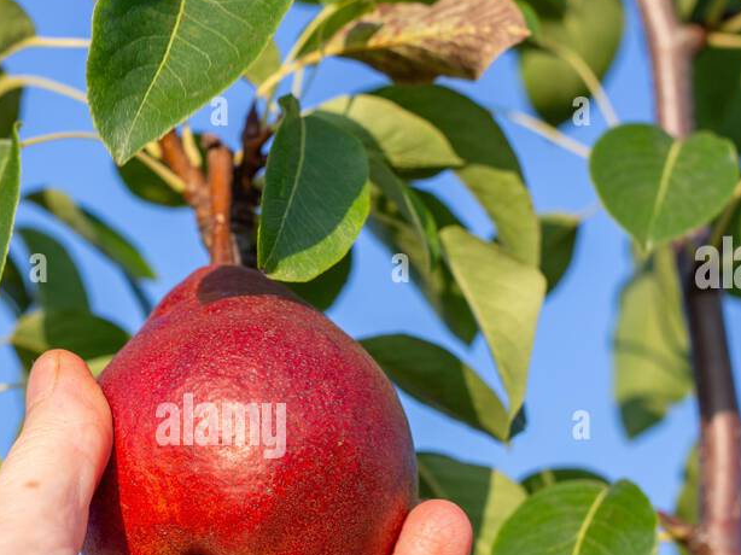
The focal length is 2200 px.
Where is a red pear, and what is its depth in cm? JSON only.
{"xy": [245, 469], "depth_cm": 45.5}
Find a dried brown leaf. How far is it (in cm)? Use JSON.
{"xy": [435, 35], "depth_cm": 52.4}
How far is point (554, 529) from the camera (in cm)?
54.8
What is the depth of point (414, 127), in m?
0.549
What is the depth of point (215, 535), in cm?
46.0
